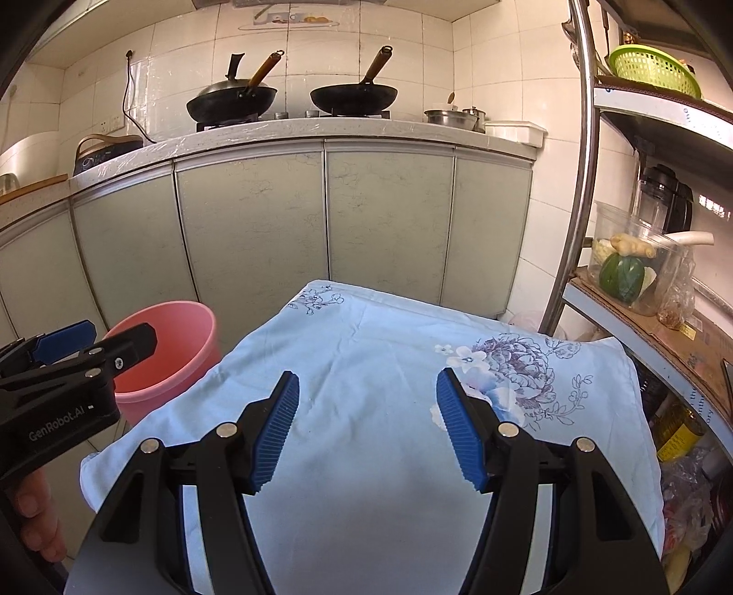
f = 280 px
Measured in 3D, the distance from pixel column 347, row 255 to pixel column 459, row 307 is 0.504 metres.
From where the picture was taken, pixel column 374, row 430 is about 0.234 metres away.
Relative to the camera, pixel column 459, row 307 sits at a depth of 1.048 metres.
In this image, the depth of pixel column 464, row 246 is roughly 0.915 metres.
